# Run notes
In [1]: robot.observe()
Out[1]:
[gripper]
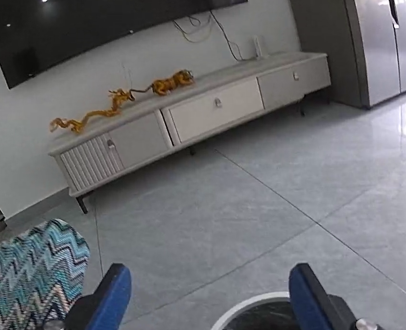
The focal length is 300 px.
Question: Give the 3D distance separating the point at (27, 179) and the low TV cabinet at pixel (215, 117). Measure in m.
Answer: 1.24 meters

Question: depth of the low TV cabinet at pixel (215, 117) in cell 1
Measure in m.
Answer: 1.67 meters

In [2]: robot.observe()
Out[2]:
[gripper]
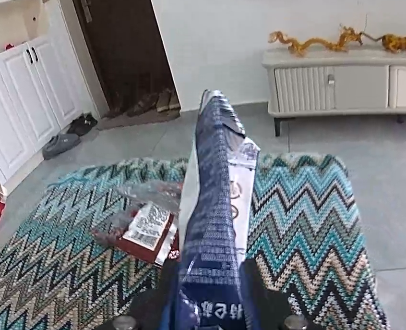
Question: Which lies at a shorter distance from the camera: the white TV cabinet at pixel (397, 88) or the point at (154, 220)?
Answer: the point at (154, 220)

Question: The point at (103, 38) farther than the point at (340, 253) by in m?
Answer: 2.07 meters

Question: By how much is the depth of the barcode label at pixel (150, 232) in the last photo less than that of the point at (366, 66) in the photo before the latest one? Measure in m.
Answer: 1.20 meters

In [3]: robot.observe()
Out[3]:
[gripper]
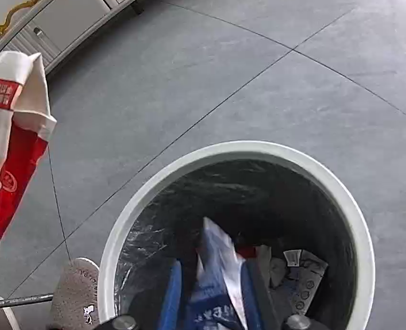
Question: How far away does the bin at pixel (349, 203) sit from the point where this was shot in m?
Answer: 0.20 meters

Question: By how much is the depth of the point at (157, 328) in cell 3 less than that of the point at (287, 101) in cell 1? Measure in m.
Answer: 1.73 meters

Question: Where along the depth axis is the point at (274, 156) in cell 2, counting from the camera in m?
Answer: 0.49 meters

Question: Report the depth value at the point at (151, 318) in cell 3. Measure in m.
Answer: 0.08 meters

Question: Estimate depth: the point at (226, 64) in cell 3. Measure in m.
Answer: 0.80 meters

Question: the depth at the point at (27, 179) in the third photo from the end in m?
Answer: 1.64 meters

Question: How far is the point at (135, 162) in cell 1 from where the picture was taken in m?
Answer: 1.58 meters

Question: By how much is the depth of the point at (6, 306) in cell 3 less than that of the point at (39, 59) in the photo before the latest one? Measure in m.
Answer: 1.57 meters

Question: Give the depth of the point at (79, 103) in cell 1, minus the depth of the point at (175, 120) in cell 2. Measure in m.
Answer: -0.46 meters

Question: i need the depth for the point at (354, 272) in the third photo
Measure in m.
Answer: 0.18 meters

